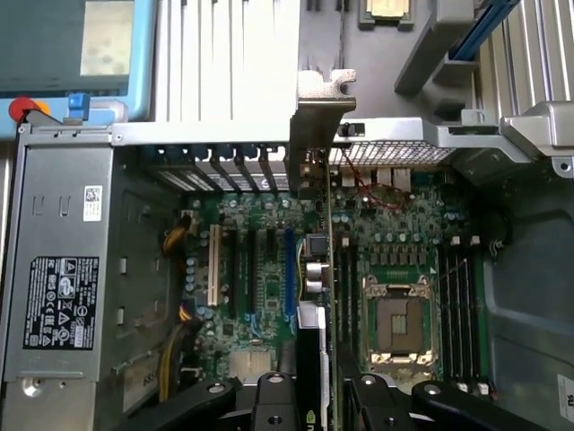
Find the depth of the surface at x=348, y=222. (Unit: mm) 388 mm
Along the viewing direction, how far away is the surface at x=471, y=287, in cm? 37.0 cm
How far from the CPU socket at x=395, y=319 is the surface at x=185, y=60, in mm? 396 mm
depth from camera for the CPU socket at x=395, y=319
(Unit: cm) 37.1 cm
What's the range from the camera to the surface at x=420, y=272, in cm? 37.7 cm
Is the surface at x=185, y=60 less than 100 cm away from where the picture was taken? yes
